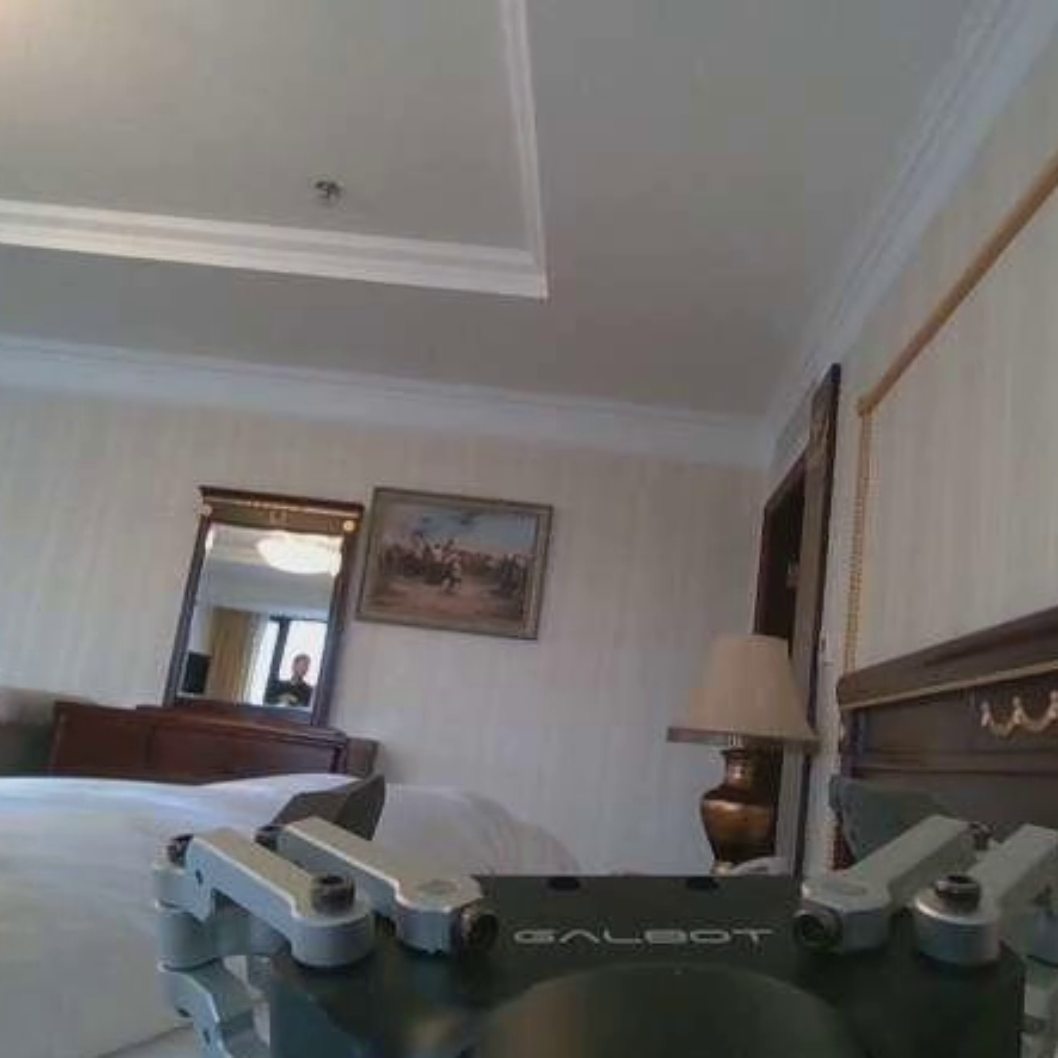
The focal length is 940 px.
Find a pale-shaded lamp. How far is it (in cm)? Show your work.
Position in the image: (748, 705)
Endpoints: (713, 644), (771, 827)
Span in the image = √((771 - 713)² + (827 - 644)²) = 192 px
Actual span ≈ 53.4 cm
Depth = focal length × actual span / span in the image = 940 × 53.4 / 192 = 261.4 cm
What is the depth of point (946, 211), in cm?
210.6
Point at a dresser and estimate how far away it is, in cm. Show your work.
Position in the image: (170, 746)
Endpoints: (53, 737), (372, 759)
Span in the image = √((372 - 53)² + (759 - 737)²) = 320 px
Actual span ≈ 121.1 cm
Depth = focal length × actual span / span in the image = 940 × 121.1 / 320 = 355.7 cm
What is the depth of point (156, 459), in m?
4.234
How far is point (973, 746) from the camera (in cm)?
148.7
